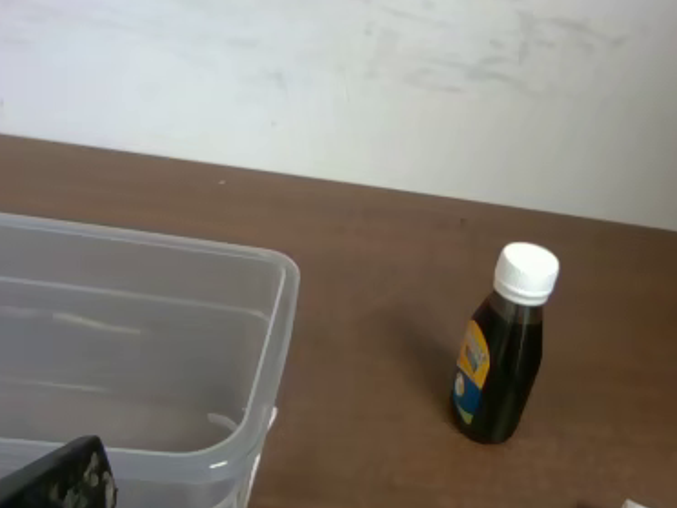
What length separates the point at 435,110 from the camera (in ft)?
1.963

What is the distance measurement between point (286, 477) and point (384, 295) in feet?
0.616

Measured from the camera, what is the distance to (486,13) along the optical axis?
0.550m

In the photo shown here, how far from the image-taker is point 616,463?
32.7cm

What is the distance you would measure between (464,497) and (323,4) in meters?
0.449

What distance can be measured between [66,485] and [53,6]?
0.597 meters

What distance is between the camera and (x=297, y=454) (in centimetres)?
31.0

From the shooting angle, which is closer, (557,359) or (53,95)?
(557,359)

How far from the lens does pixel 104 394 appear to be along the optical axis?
0.328m

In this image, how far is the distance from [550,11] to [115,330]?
477 millimetres

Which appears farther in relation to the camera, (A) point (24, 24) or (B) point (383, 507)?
(A) point (24, 24)

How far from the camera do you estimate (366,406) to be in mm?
347

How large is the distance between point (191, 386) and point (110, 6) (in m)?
0.410

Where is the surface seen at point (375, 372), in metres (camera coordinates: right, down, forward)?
(0.025, 0.075, 0.375)

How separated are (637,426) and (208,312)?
0.273 meters

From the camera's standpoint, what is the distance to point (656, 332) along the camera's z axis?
1.507 ft

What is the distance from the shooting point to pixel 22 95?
2.020ft

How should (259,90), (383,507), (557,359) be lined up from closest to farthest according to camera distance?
(383,507)
(557,359)
(259,90)

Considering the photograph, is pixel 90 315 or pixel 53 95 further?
pixel 53 95

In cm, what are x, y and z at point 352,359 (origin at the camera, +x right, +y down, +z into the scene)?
(1.0, 6.8, 38.3)

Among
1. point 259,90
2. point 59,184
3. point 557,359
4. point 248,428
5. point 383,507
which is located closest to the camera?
point 248,428

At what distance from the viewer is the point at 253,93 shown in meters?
0.601

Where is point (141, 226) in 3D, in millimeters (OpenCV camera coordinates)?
(-163, -23, 511)
